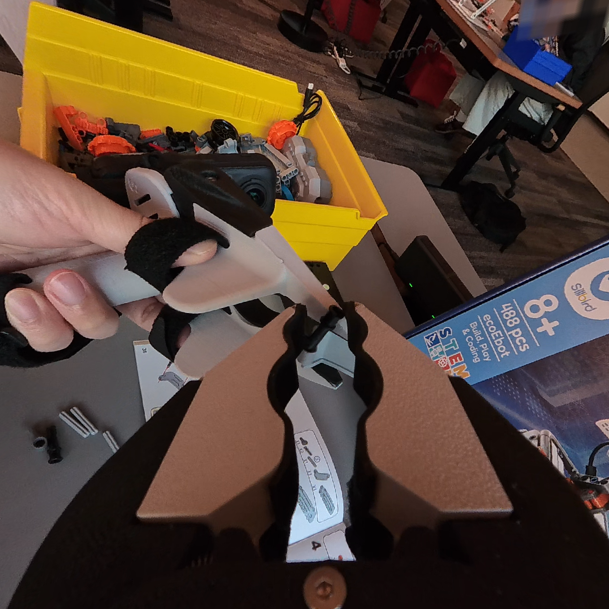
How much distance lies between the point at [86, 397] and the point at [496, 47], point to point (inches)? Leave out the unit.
89.6
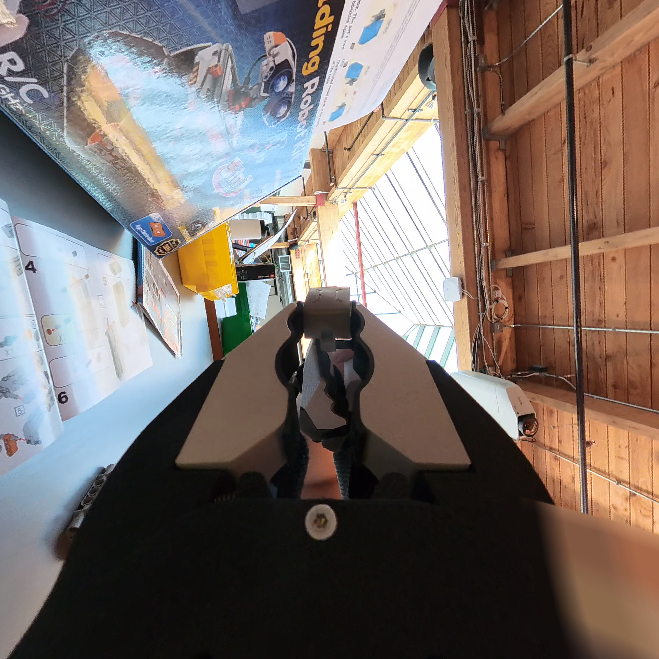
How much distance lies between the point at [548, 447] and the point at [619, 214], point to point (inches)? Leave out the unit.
84.2
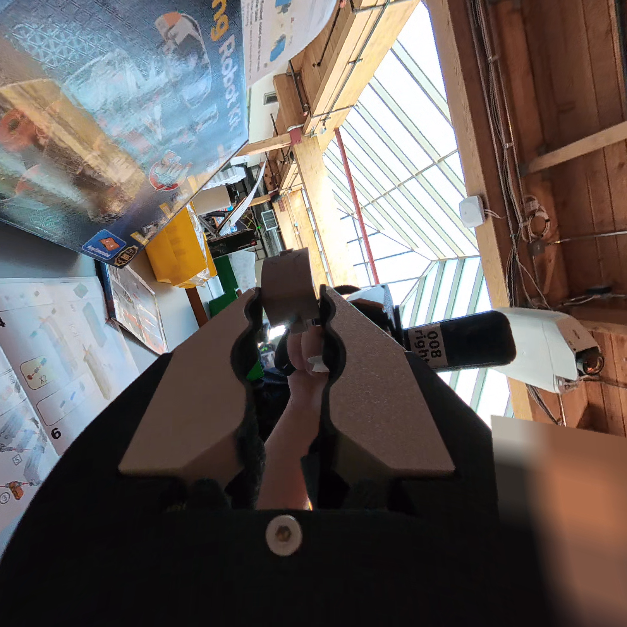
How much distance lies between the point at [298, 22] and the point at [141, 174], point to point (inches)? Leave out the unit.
13.0
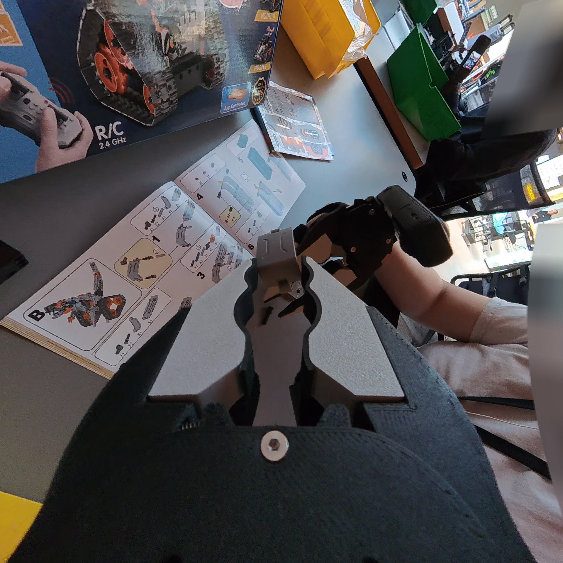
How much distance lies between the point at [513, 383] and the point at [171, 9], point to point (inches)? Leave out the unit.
21.4
